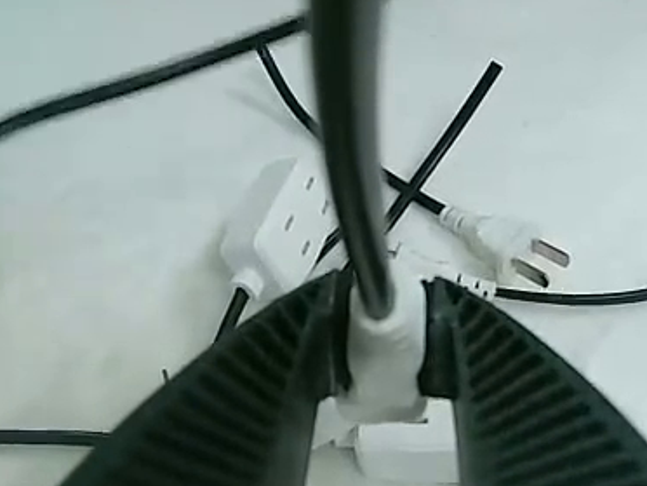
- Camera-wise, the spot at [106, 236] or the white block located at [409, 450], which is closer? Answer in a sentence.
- It's the white block located at [409, 450].
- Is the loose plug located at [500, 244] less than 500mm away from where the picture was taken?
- Yes.
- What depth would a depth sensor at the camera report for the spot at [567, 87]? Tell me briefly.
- Looks like 357mm.
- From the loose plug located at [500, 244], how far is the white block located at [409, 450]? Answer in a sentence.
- The distance is about 96mm.
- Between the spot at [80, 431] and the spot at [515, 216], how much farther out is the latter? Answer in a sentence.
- The spot at [515, 216] is farther by 43mm.
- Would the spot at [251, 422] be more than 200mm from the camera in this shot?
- No.
